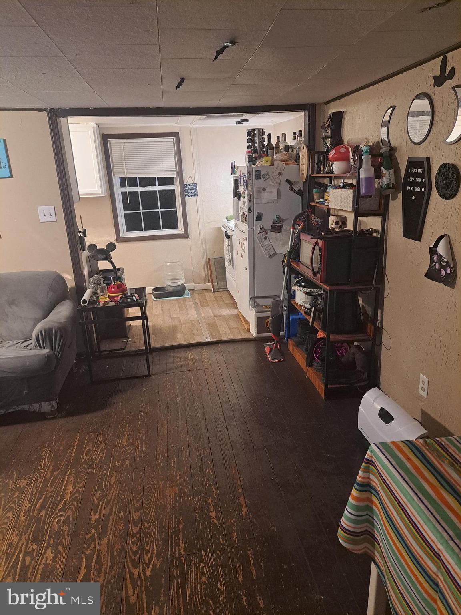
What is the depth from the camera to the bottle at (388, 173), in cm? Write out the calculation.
Edge pixels: (386, 147), (388, 194)
Real size across the line of sight ~ 26.6 cm
Apparent size = sqrt((388 - 386)**2 + (194 - 147)**2) = 47 px
Focal length ~ 430 px
Depth = focal length * real size / apparent size = 430 * 26.6 / 47 = 243.4 cm
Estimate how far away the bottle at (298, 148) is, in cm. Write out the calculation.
Edge pixels: (301, 130), (295, 162)
Real size across the line of sight ~ 29.0 cm
Apparent size = sqrt((301 - 295)**2 + (162 - 130)**2) = 33 px
Depth = focal length * real size / apparent size = 430 * 29.0 / 33 = 377.9 cm
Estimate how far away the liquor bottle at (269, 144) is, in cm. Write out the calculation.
Edge pixels: (269, 133), (269, 156)
Real size across the line of sight ~ 21.5 cm
Apparent size = 156 - 133 = 23 px
Depth = focal length * real size / apparent size = 430 * 21.5 / 23 = 402.0 cm
